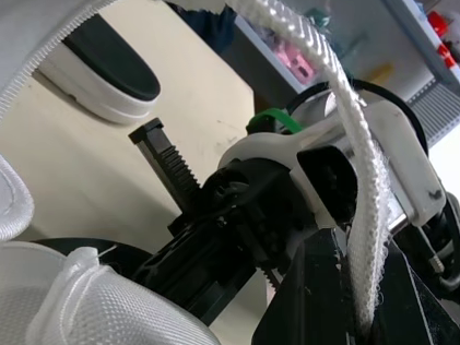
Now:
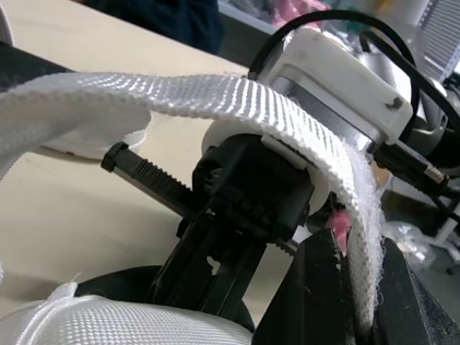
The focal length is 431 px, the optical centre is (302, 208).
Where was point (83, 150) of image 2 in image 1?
[88, 100]
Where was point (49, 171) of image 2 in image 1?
[50, 108]
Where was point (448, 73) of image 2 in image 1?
hidden
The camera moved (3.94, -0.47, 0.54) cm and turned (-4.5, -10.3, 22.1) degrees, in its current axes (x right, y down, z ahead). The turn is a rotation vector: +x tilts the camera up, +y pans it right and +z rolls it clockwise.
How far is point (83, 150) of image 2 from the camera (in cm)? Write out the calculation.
In image 1: (88, 100)
Lens distortion: small
Corrected for the turn = (88, 100) rotated by (4.5, 10.3, -22.1) degrees = (145, 143)
Parallax in x = 145 - 83 = 62 px
Pixels from centre = 145 - 302 = -157 px
Depth = (focal length × move right - pixels from centre × move ahead) / parallax = (431 × 3.94 - (-157) × 0.54) / 62 = (1698.14 - (-84.78)) / 62 = 1782.92 / 62 = 28.8 cm
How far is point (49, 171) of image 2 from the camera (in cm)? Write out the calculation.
In image 1: (50, 108)
Lens distortion: small
Corrected for the turn = (50, 108) rotated by (4.5, 10.3, -22.1) degrees = (118, 164)
Parallax in x = 118 - 49 = 69 px
Pixels from centre = 118 - 302 = -184 px
Depth = (focal length × move right - pixels from centre × move ahead) / parallax = (431 × 3.94 - (-184) × 0.54) / 69 = (1698.14 - (-99.36)) / 69 = 1797.5 / 69 = 26.1 cm
